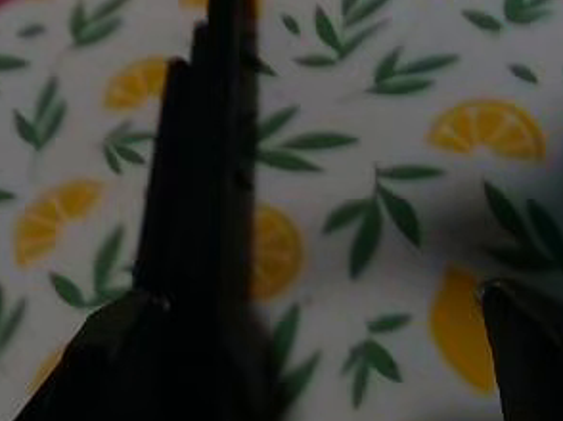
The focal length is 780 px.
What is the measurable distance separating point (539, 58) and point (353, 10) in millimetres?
39

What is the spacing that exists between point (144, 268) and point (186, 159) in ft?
0.076

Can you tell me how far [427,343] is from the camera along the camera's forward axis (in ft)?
0.412

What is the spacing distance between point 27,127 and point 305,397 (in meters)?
0.083

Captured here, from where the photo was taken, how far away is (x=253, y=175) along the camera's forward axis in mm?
148

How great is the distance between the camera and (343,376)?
125 millimetres

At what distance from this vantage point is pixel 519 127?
14.0 cm

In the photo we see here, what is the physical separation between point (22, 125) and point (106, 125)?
0.061 ft

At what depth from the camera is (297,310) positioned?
13.2cm

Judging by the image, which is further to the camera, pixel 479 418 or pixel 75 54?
pixel 75 54

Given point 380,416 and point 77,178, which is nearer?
point 380,416

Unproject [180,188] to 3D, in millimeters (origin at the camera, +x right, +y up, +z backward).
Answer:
(-18, 4, -138)

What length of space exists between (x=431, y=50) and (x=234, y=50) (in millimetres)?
40

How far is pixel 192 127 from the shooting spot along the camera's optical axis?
148mm

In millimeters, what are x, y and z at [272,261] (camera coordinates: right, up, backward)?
(-1, -9, -138)

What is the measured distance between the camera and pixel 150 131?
0.157 m

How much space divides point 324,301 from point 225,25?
0.063 metres

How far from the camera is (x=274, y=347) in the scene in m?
0.130

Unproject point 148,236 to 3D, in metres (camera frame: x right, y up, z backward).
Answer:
(-0.023, -0.004, -0.137)

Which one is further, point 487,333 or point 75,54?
point 75,54

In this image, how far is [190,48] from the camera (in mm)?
160
